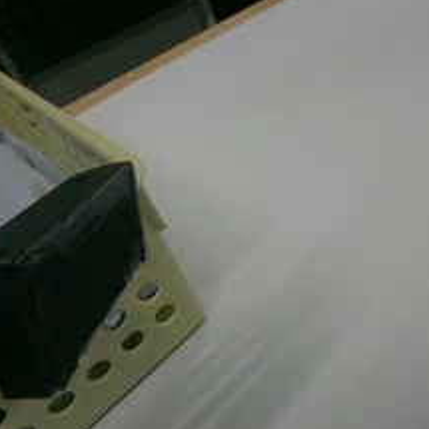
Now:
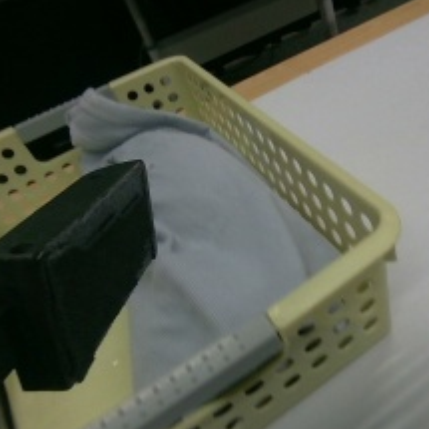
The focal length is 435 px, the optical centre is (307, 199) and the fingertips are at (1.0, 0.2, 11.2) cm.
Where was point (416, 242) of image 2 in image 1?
[244, 218]
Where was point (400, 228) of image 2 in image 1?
[143, 179]
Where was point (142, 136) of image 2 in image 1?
out of view
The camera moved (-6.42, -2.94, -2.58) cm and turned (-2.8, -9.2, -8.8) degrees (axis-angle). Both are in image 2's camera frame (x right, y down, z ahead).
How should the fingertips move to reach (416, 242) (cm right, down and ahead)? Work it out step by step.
In image 1: (244, 218)
Lens distortion: small
With the camera's turn undone = (244, 218) rotated by (2.8, 9.2, 8.8) degrees = (314, 192)
Shift in x = 314 - 416 = -102 px
Pixels from centre = 314 - 307 = 7 px
Depth = (focal length · move right - pixels from centre · move ahead) / shift = (435 · (-6.42) - 7 · (-2.58)) / (-102) = (-2792.7 - (-18.06)) / (-102) = -2774.64 / (-102) = 27.2 cm
Right of the camera = (x - centre x) · depth / focal length = (416 - 307) · 27.2 / 435 = 6.8 cm
Down from the camera = (y - centre y) · depth / focal length = (242 - 199) · 27.2 / 435 = 2.7 cm
Offset = (right, down, depth) - fingertips = (6.8, 2.7, 27.2) - (1.0, 0.2, 11.2) = (5.8, 2.5, 16.0) cm
Between the fingers? no
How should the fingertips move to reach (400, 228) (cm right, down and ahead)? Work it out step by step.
In image 1: (143, 179)
Lens distortion: small
With the camera's turn undone = (143, 179) rotated by (2.8, 9.2, 8.8) degrees = (224, 140)
Shift in x = 224 - 400 = -176 px
Pixels from centre = 224 - 307 = -83 px
Depth = (focal length · move right - pixels from centre · move ahead) / shift = (435 · (-6.42) - (-83) · (-2.58)) / (-176) = (-2792.7 - 214.14) / (-176) = -3006.84 / (-176) = 17.1 cm
Right of the camera = (x - centre x) · depth / focal length = (400 - 307) · 17.1 / 435 = 3.7 cm
Down from the camera = (y - centre y) · depth / focal length = (228 - 199) · 17.1 / 435 = 1.1 cm
Offset = (right, down, depth) - fingertips = (3.7, 1.1, 17.1) - (1.0, 0.2, 11.2) = (2.7, 0.9, 5.9) cm
Between the fingers? no
